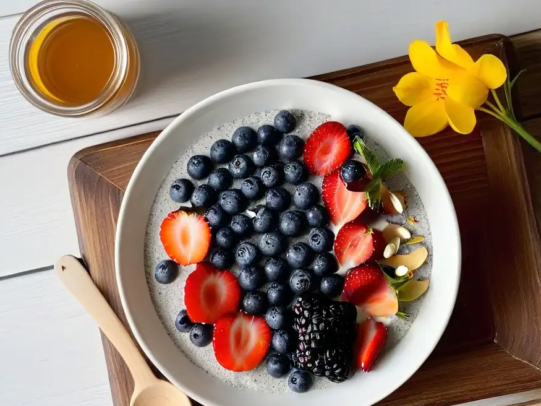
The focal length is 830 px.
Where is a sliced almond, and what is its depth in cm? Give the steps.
Pixel: (407, 259)
Edge pixels: (379, 263), (426, 256)
Size in pixels = √((426 − 379)² + (263 − 256)²) = 48 px
Real size ≈ 2.4 cm
Distance = focal length × real size / size in pixels = 830 × 2.4 / 48 = 41.5 cm
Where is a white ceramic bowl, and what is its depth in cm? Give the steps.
Pixel: (361, 380)
Edge pixels: (199, 104), (373, 401)
Size in pixels = √((373 − 199)² + (401 − 104)²) = 344 px
Real size ≈ 17.1 cm
Distance = focal length × real size / size in pixels = 830 × 17.1 / 344 = 41.3 cm
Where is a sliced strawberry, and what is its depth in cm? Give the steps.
Pixel: (210, 293)
Edge pixels: (192, 320), (226, 270)
Size in pixels = √((226 − 192)² + (320 − 270)²) = 60 px
Real size ≈ 3.0 cm
Distance = focal length × real size / size in pixels = 830 × 3.0 / 60 = 41.5 cm
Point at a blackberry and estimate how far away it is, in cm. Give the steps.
Pixel: (324, 336)
Edge pixels: (316, 293), (332, 380)
Size in pixels = √((332 − 316)² + (380 − 293)²) = 88 px
Real size ≈ 4.2 cm
Distance = focal length × real size / size in pixels = 830 × 4.2 / 88 = 39.6 cm
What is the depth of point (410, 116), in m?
0.413
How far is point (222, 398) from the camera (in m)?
0.419
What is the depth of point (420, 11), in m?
0.455
